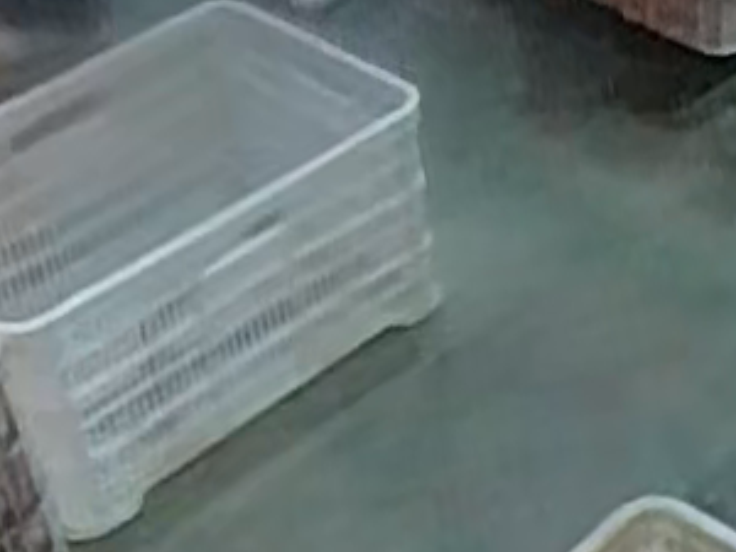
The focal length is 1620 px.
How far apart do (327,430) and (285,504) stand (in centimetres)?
9.8

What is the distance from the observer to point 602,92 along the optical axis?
2.396m

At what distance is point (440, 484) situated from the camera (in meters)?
1.866

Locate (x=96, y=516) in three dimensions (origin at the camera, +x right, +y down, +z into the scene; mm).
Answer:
(-289, 258, 1758)

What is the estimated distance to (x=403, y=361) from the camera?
193.5cm

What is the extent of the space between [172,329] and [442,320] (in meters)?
0.335

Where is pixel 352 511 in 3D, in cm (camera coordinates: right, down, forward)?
(-1.8, 26.7, 183.5)

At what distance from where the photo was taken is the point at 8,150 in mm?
1882

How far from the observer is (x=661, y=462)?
184.5cm

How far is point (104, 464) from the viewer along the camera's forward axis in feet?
5.769

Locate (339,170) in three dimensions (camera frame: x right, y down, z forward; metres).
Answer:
(-0.031, -0.118, 1.835)

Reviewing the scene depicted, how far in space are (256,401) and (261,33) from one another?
1.496ft

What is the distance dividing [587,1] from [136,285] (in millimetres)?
970

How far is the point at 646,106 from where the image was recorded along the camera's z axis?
7.675ft

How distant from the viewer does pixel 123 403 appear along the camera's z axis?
1.762 m

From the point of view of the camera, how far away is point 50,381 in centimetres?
167.3
